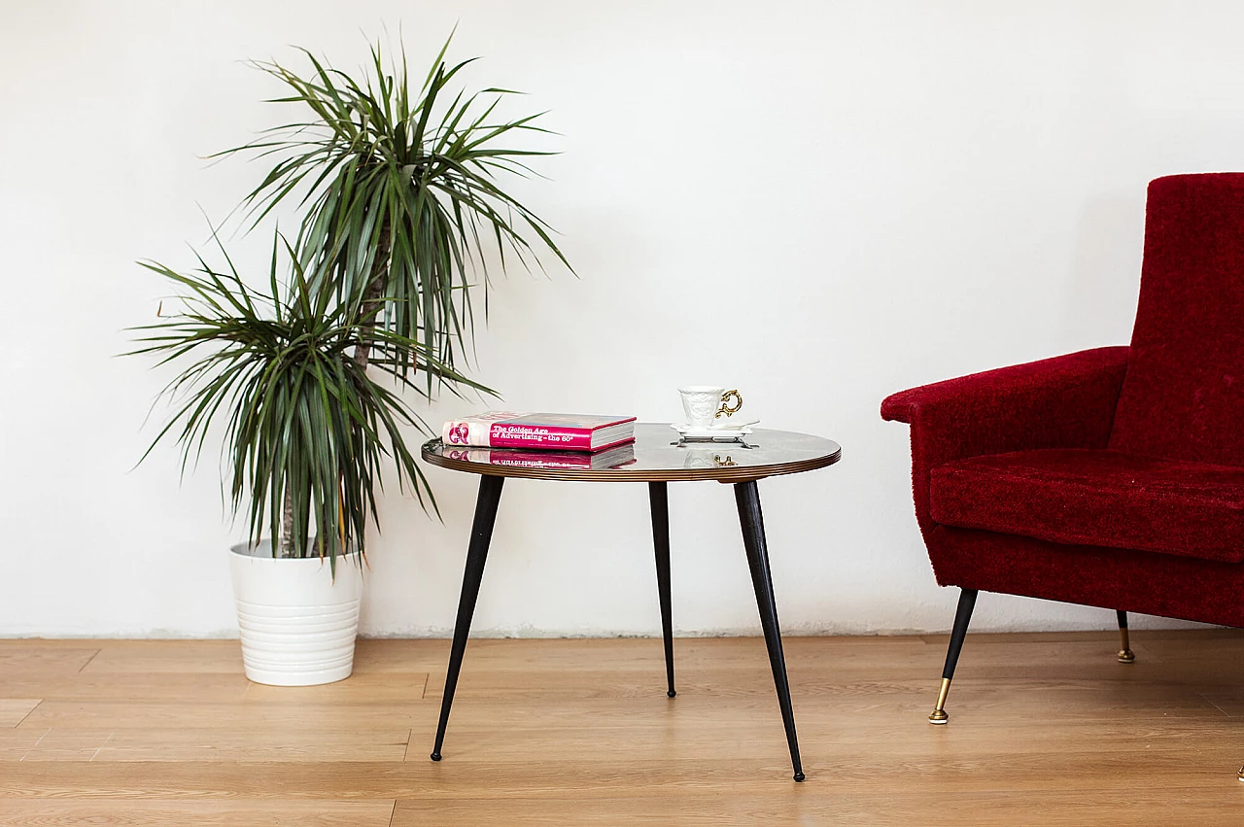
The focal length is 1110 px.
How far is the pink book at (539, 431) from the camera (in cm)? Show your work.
Edge pixels: (443, 427), (634, 434)
Physical span ≈ 32.2 cm
Span in pixels = sqrt((634 - 443)^2 + (434 - 427)^2) = 191 px
Distance = focal length * physical span / span in pixels = 1110 * 32.2 / 191 = 187.1 cm
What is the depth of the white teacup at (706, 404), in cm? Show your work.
Edge pixels: (682, 404), (742, 404)
Physical span ≈ 10.9 cm
Span in pixels = 742 - 682 = 60 px
Distance = focal length * physical span / span in pixels = 1110 * 10.9 / 60 = 201.7 cm
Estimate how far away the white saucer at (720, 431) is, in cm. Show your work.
Edge pixels: (671, 425), (758, 422)
Physical span ≈ 15.7 cm
Span in pixels = sqrt((758 - 671)^2 + (425 - 422)^2) = 87 px
Distance = focal length * physical span / span in pixels = 1110 * 15.7 / 87 = 200.3 cm
